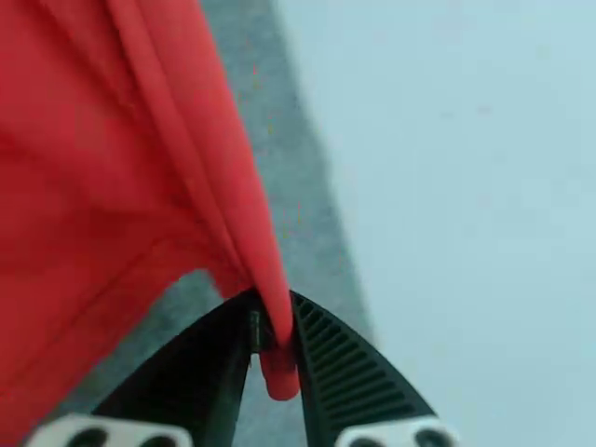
[INFO] closer one (the spot at (117,427), the spot at (498,154)): the spot at (117,427)
[INFO] the spot at (329,44) camera depth: 0.304 m
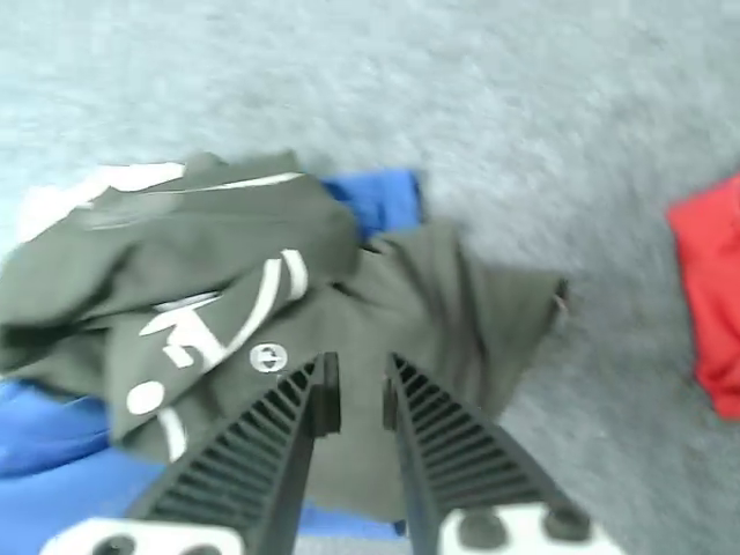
[INFO] closer one (the spot at (681,172), the spot at (716,332)): the spot at (716,332)
[INFO] the spot at (522,392) camera depth: 0.243 m
